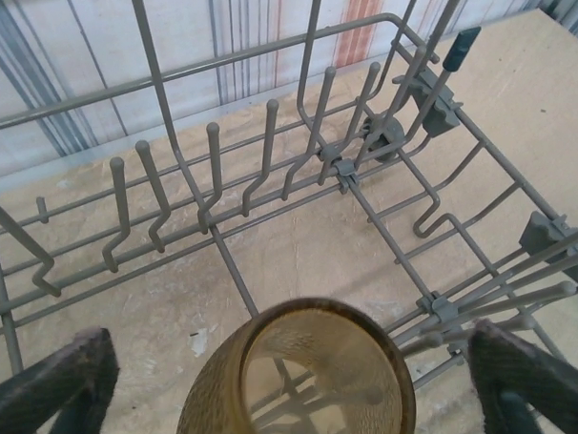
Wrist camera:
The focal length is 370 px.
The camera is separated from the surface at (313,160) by 28.1 cm.
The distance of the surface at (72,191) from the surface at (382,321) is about 23.0 cm.
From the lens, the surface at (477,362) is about 8.5 cm away.
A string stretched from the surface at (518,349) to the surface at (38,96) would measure 29.5 cm.
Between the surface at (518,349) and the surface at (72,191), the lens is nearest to the surface at (518,349).
